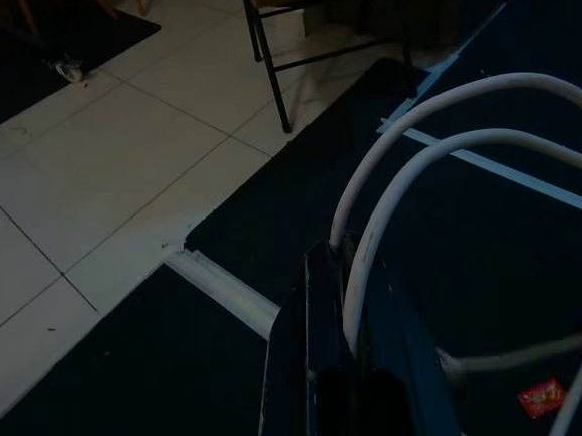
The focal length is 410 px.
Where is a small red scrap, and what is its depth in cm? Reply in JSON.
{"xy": [537, 396], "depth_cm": 63.5}
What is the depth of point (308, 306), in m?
0.076
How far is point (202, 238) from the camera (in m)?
0.968
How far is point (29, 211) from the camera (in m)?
1.104
